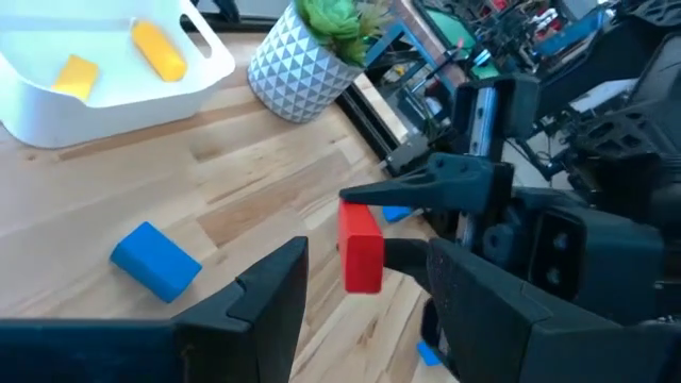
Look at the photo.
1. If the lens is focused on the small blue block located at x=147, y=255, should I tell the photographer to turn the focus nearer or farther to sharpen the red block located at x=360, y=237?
Nearer.
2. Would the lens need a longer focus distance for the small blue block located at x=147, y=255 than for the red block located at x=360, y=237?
Yes.
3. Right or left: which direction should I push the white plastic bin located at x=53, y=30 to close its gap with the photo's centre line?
Right.
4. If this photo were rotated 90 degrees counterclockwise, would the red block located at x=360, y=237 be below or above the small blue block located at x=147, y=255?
Above.
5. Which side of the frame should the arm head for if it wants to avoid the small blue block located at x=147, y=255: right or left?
Right.
